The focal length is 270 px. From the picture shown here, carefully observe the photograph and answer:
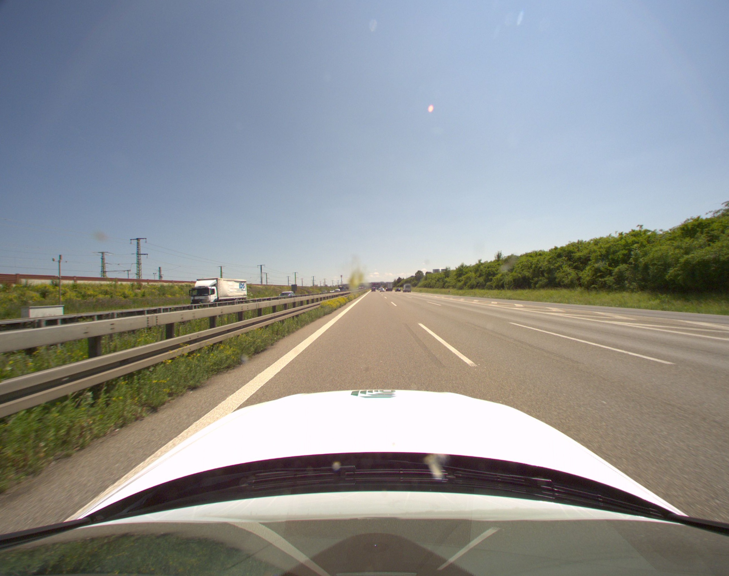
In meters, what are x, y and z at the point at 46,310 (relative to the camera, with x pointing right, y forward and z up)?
(-23.36, 19.73, -1.74)

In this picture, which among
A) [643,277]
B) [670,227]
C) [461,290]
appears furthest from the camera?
[461,290]

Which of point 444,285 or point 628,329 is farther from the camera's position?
point 444,285

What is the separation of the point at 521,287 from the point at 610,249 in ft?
49.2

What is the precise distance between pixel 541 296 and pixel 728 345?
25.1 metres

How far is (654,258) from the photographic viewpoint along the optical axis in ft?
69.9

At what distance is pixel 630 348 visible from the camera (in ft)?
20.8

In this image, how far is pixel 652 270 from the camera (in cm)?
2042

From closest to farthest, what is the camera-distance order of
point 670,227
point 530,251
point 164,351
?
point 164,351, point 670,227, point 530,251

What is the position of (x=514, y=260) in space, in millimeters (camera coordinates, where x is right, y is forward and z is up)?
(25782, 48550, 4630)

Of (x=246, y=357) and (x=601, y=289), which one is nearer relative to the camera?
(x=246, y=357)

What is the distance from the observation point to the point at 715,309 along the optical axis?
14.5 metres

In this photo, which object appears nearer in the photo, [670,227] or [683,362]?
[683,362]

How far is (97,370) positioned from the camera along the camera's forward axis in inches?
130

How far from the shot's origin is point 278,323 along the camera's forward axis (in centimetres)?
905

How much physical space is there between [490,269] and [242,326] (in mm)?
52053

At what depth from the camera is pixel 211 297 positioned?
105 feet

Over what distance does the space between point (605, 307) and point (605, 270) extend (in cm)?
1249

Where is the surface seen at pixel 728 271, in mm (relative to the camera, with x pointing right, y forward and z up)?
(22330, 16994, 927)

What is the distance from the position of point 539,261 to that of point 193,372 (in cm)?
4173

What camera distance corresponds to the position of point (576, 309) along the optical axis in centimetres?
1667

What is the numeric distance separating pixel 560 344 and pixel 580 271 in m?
30.1

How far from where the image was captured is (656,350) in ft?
20.0
